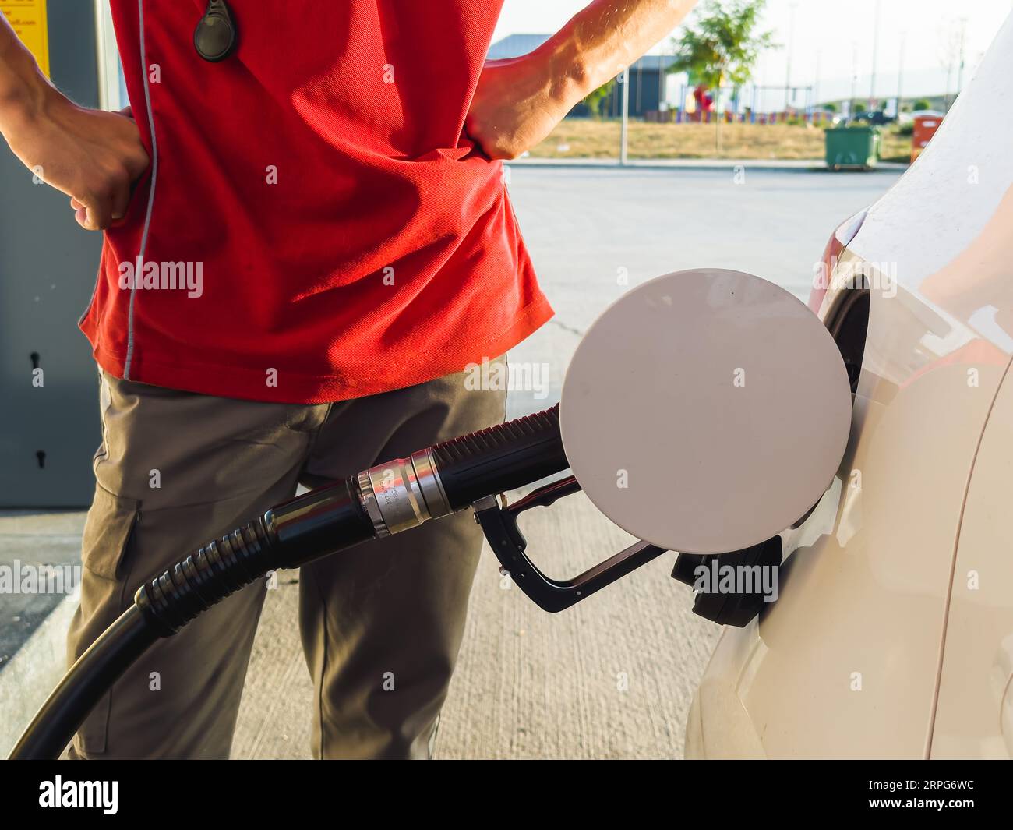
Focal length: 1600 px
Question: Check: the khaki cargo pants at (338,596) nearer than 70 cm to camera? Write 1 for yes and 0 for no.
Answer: 0

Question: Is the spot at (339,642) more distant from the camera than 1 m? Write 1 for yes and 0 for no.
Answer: 1

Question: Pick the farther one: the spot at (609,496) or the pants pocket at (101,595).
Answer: The pants pocket at (101,595)

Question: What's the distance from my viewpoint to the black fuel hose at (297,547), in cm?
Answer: Approx. 127.1 cm

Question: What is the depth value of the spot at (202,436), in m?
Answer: Approx. 1.414 m

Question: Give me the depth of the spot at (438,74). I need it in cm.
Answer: Approx. 141.7 cm

